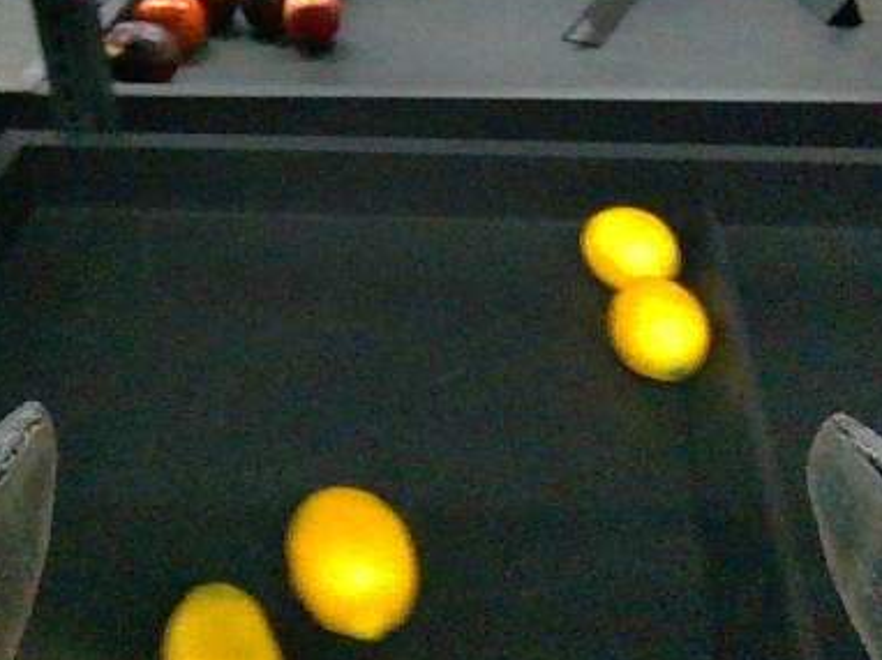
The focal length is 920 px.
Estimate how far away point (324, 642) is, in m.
0.517
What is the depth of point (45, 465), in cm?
9.7
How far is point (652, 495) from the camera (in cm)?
60.3
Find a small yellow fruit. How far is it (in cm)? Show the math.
Location: (656, 317)
Edges: (608, 330), (709, 330)
Size in pixels = 709 - 608 = 101 px
Real size: about 7.2 cm
Depth = focal length * real size / size in pixels = 920 * 7.2 / 101 = 65.6 cm
